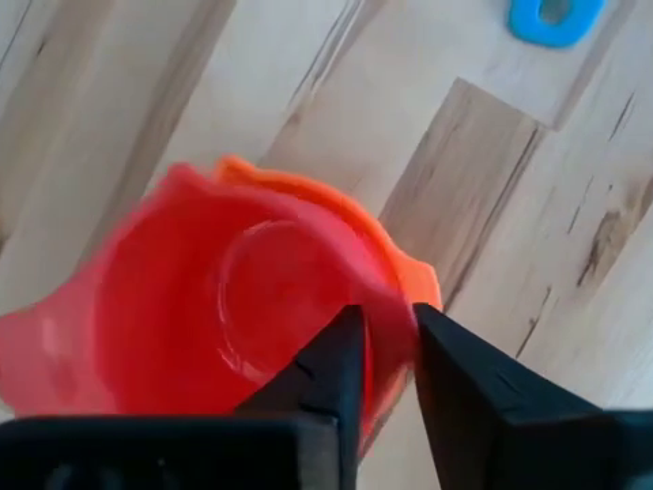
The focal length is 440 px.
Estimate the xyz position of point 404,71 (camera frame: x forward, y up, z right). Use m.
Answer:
(0.167, 0.066, 0.030)

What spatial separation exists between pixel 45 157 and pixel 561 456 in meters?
0.210

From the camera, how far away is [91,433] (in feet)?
0.116

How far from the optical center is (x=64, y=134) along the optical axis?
7.34 inches

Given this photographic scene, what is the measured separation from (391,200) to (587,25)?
3.67 inches

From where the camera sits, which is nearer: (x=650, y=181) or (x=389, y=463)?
(x=650, y=181)

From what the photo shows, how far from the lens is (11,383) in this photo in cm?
16.1

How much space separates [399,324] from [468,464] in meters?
0.037

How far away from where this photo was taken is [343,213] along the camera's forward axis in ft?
0.402

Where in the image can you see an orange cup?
(412,283)

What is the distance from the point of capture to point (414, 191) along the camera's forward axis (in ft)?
0.560

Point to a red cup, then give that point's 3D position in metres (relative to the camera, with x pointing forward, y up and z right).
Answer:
(219,327), at (0.156, -0.029, -0.037)

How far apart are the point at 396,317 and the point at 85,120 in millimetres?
158

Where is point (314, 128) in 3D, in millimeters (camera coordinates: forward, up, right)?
(173, 46, -4)

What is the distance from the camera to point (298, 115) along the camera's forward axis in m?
0.174

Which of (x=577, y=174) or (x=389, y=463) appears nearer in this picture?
(x=577, y=174)

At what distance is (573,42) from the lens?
0.156 metres

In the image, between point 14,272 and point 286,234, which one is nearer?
point 286,234

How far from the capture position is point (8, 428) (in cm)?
3.6
